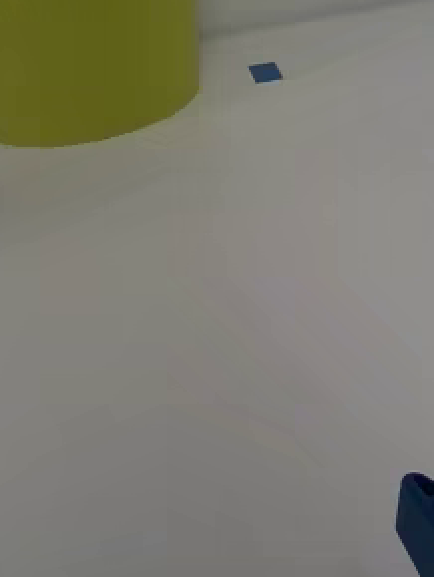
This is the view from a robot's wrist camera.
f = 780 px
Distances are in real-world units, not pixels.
| measured distance pixel (313, 520) to pixel (223, 392) | 6.2 cm |
| closest to lens, pixel (361, 492) or pixel (261, 255) | pixel (361, 492) |
| shallower of pixel (229, 560) and pixel (223, 392) | pixel (229, 560) |
| pixel (64, 476) camera distance | 24.8 cm |
| distance camera to pixel (365, 568) | 21.2 cm |
| pixel (313, 520) range from camera | 22.6 cm |
